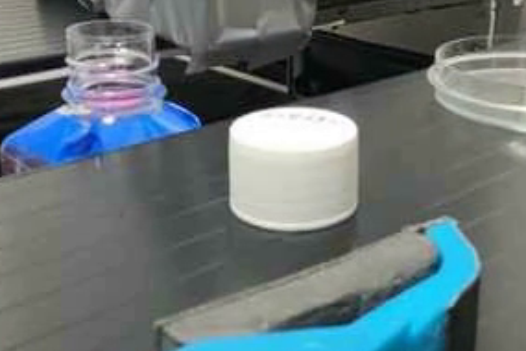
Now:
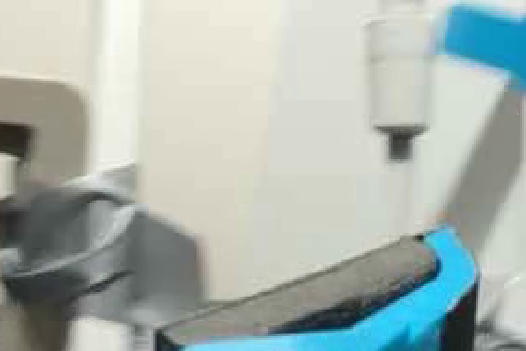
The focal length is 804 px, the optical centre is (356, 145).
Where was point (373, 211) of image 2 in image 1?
out of view
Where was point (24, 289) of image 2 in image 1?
out of view
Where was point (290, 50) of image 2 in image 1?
out of view
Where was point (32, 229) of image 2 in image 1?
out of view
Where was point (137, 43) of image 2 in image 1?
out of view
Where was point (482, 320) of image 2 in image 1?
out of view
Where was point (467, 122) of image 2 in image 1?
out of view
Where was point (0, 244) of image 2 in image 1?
out of view
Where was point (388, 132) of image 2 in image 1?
out of view
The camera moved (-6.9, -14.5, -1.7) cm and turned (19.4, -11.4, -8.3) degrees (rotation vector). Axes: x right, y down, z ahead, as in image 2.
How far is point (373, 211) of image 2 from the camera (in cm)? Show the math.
In image 1: out of view, so can't triangulate
Depth by eye ≈ 64.8 cm
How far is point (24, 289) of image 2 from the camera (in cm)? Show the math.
In image 1: out of view, so can't triangulate
Depth by eye ≈ 33.7 cm
